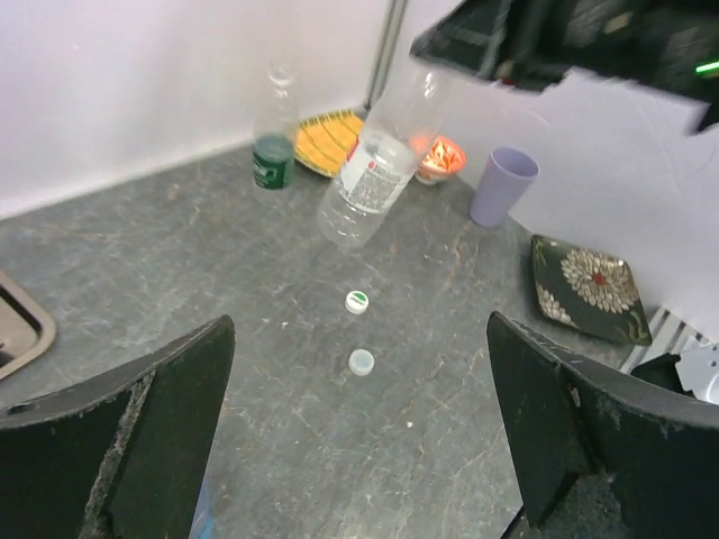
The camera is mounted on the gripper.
**Question:** is point <283, 71> nearer to camera compared to point <309, 167>
A: No
B: Yes
**Answer:** B

**Question:** What's the camera's distance to point <699, 297>?
A: 43.4cm
B: 25.8cm
C: 72.9cm
**Answer:** C

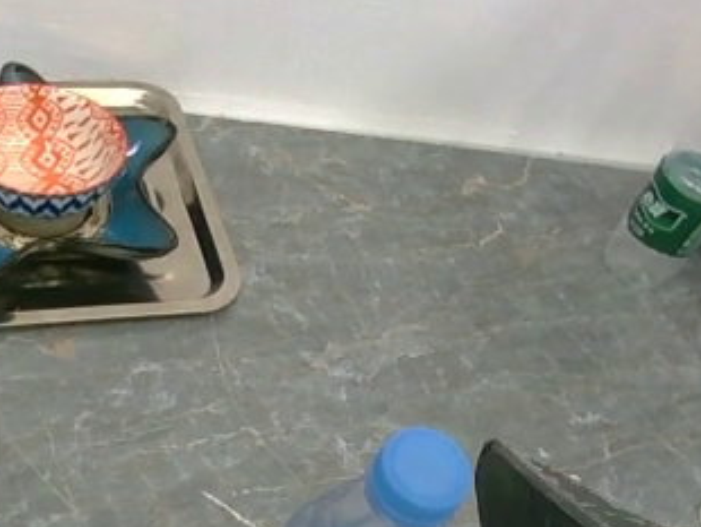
**Question:** is point <310, 89> nearer to camera compared to point <35, 222>
A: Yes
B: No
**Answer:** B

**Question:** What's the camera's distance to point <105, 249>?
A: 371.5cm
B: 201.3cm
C: 59.1cm
D: 109.0cm
**Answer:** C

